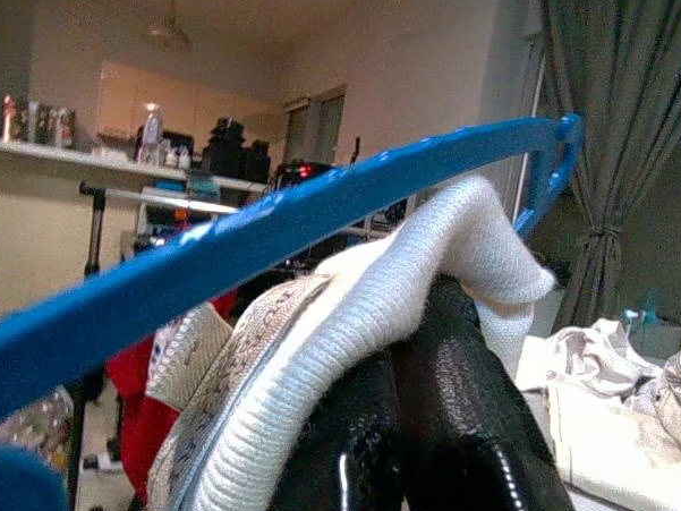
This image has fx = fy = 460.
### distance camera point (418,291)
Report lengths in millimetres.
~66mm

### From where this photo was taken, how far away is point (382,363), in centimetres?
~6.4cm

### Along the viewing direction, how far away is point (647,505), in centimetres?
~37.7cm

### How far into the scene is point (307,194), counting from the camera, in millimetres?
~54mm

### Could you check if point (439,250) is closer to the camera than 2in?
no

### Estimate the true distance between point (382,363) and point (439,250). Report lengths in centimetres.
~1.9cm

